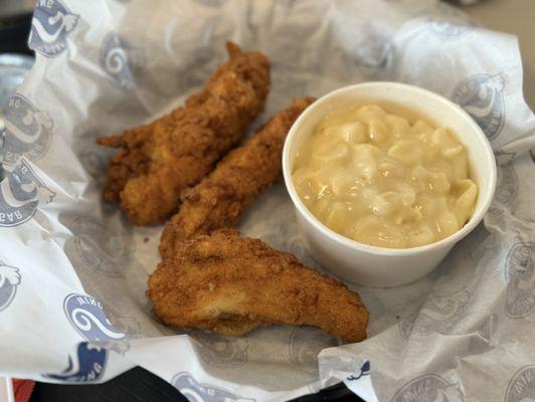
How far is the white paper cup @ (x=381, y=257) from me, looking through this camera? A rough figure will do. 37 cm.
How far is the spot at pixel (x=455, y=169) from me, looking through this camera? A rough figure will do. 40 cm.
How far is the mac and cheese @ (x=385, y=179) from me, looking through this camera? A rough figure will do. 39 cm.
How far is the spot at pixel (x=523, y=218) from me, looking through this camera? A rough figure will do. 40 cm.
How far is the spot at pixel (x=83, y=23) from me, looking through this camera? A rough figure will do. 44 cm.
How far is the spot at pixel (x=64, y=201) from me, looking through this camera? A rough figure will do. 40 cm.
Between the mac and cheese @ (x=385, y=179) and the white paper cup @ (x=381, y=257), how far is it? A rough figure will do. 4 cm.
